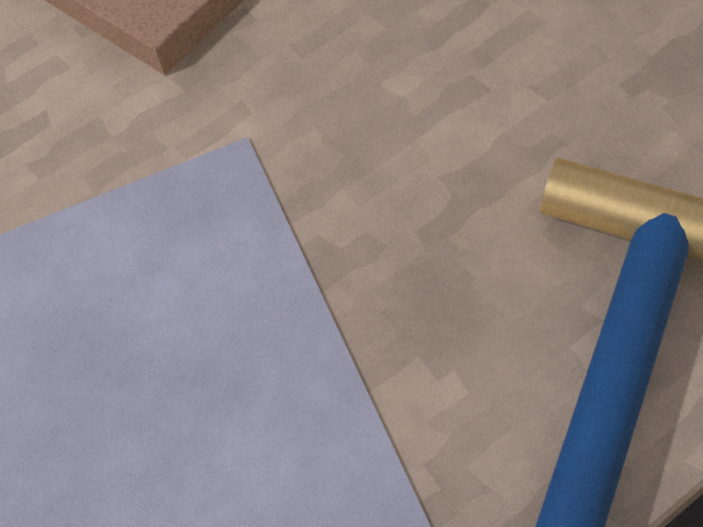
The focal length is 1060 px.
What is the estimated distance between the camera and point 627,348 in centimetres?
43.3

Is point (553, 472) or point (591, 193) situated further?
point (591, 193)

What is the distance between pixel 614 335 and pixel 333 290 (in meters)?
0.13

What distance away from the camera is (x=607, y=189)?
0.47 meters

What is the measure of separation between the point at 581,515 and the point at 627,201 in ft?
0.47

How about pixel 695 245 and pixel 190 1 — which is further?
pixel 190 1

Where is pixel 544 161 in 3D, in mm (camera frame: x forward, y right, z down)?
(513, 93, -49)

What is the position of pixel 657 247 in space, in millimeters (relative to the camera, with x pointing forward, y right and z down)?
(454, 131, -7)

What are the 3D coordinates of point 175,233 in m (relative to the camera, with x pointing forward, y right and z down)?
(0.509, -0.085, -0.015)

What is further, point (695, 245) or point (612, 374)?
point (695, 245)

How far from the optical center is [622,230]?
47.1 centimetres

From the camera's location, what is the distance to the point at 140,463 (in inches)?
17.85

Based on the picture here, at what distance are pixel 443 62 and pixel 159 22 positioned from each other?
5.84 inches

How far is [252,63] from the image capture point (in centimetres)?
55.9

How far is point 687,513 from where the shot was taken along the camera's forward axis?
109.7 centimetres

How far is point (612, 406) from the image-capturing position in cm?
42.1

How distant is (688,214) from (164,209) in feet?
0.80

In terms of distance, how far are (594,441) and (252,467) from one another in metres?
0.14

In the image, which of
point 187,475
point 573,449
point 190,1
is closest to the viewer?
point 573,449

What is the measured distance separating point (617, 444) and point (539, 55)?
0.22m

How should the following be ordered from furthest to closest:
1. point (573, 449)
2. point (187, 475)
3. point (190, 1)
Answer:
1. point (190, 1)
2. point (187, 475)
3. point (573, 449)

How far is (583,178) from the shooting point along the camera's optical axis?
473 mm

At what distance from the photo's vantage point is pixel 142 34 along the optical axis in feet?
1.79
